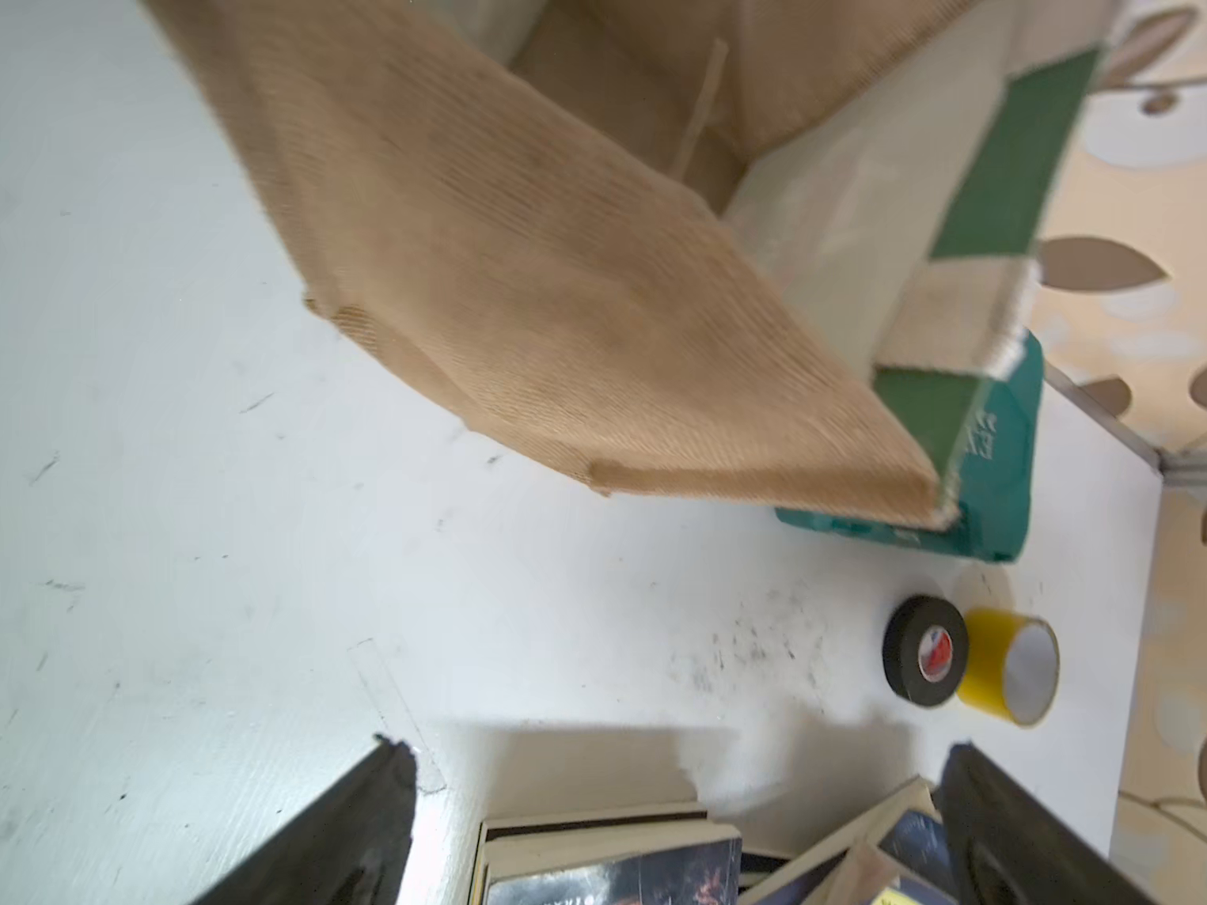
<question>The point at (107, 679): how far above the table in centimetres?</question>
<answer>0.0 cm</answer>
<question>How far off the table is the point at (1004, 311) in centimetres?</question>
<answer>23.9 cm</answer>
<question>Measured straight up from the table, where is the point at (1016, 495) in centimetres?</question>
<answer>5.6 cm</answer>
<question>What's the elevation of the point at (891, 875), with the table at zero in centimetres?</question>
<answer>7.8 cm</answer>
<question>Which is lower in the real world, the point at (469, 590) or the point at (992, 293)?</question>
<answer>the point at (469, 590)</answer>
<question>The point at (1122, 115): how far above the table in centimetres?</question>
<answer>15.5 cm</answer>
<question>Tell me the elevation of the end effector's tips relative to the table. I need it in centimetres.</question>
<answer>23.8 cm</answer>
